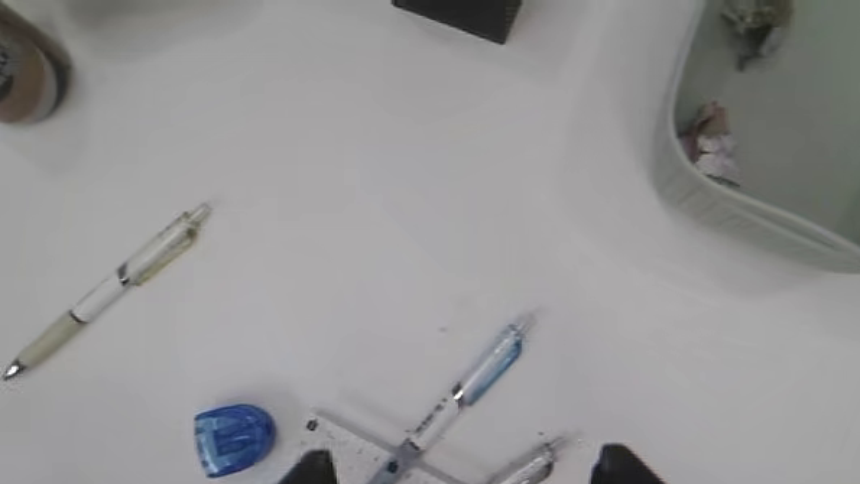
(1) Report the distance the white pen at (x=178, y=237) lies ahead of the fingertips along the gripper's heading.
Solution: Approx. 0.295m
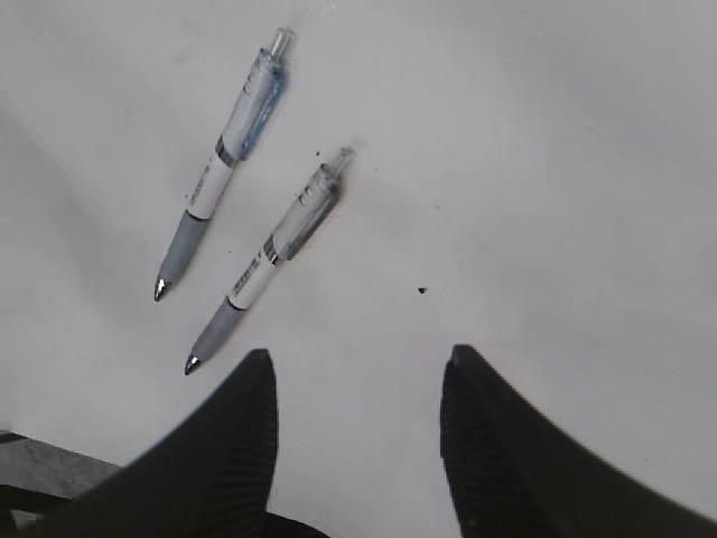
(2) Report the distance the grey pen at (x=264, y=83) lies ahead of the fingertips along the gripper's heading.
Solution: Approx. 0.152m
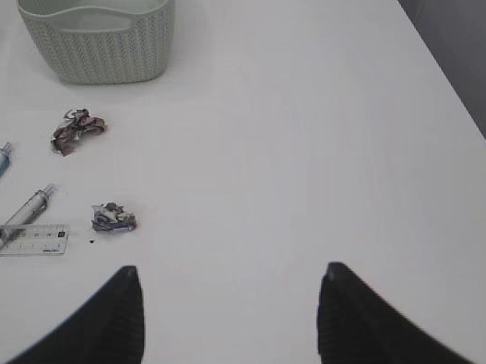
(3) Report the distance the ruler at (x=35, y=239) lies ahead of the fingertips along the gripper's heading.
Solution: Approx. 0.228m
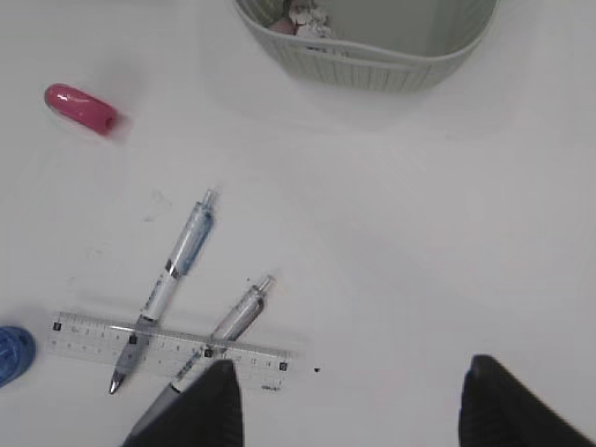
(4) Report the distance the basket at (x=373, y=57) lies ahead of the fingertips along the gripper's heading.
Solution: Approx. 0.229m
